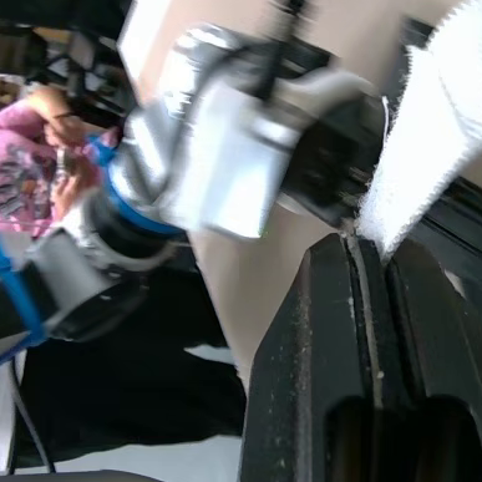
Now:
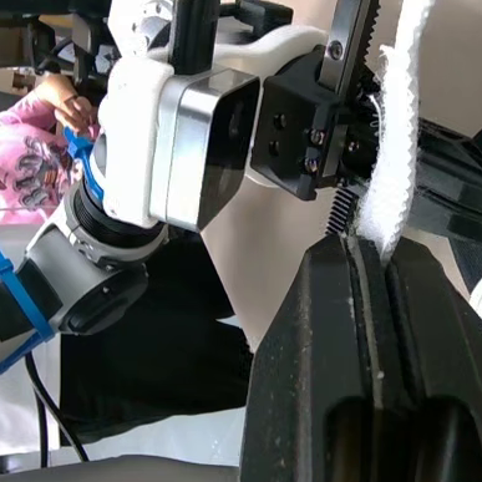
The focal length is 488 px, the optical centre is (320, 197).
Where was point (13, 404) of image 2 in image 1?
out of view
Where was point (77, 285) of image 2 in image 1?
[78, 291]
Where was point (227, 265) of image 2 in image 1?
[223, 292]
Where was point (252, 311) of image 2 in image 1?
[244, 335]
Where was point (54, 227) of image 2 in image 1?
[62, 231]
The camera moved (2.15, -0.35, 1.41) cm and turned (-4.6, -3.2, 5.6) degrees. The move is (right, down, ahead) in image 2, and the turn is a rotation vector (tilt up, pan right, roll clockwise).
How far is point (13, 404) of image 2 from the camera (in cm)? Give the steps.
Same point in image 1: out of view, so can't triangulate
Estimated depth ~ 62.2 cm
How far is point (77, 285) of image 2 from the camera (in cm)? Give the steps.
Same point in image 1: (78, 291)
Lens distortion: small
Corrected for the turn = (78, 291) rotated by (4.6, 3.2, -5.6) degrees = (122, 270)
Disparity in x = 122 - 77 = 45 px
Pixels from centre = 122 - 320 = -198 px
Depth = (focal length * move right - pixels from centre * move ahead) / disparity = (488 * 2.15 - (-198) * 1.41) / 45 = (1049.2 - (-279.18)) / 45 = 1328.38 / 45 = 29.5 cm
